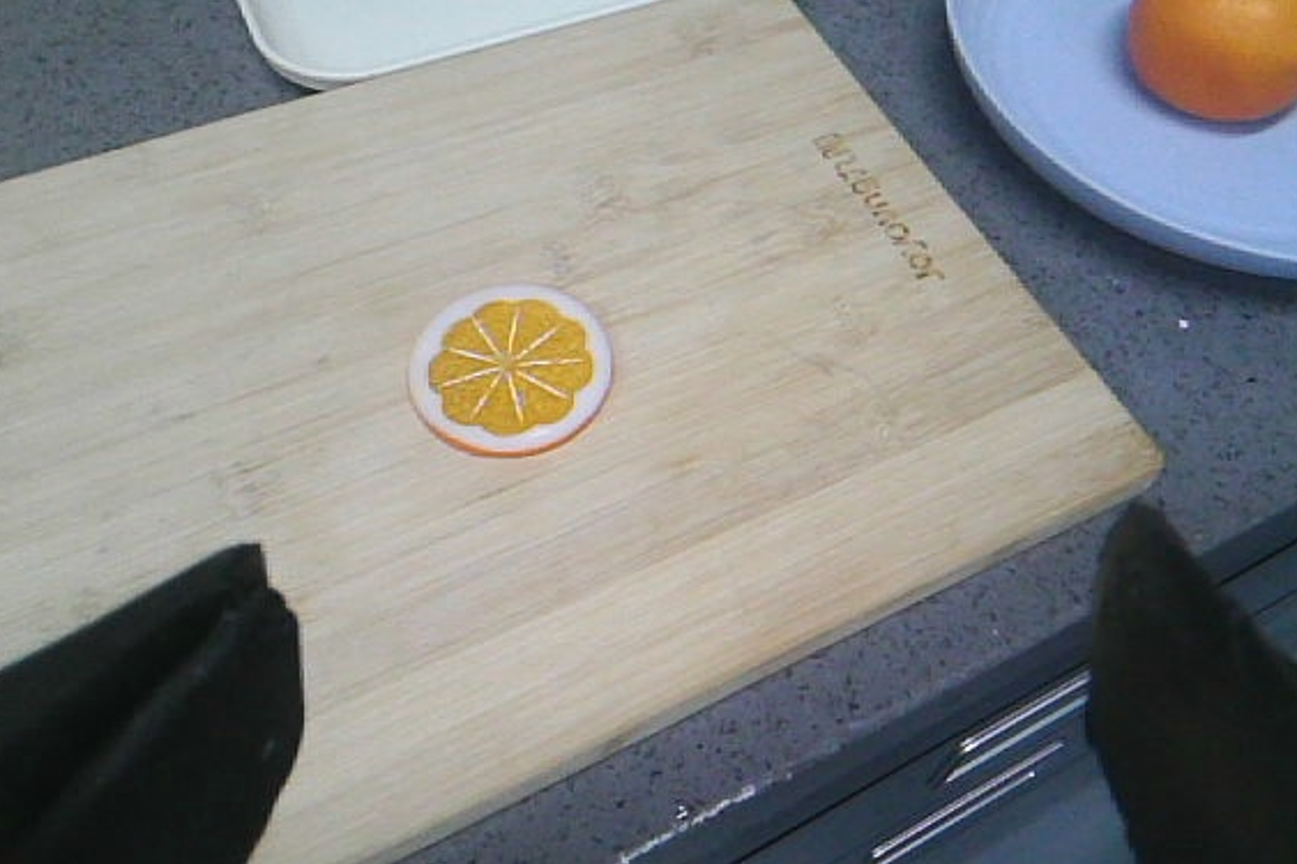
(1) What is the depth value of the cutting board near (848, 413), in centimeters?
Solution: Maybe 32.5 centimeters.
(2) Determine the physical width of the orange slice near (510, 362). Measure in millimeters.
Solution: The orange slice near (510, 362): about 57 millimeters.
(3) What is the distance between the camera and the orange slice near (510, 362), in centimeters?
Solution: Roughly 32.2 centimeters from the viewpoint.
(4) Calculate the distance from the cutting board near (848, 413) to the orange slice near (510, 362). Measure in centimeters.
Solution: I get 9.8 centimeters.
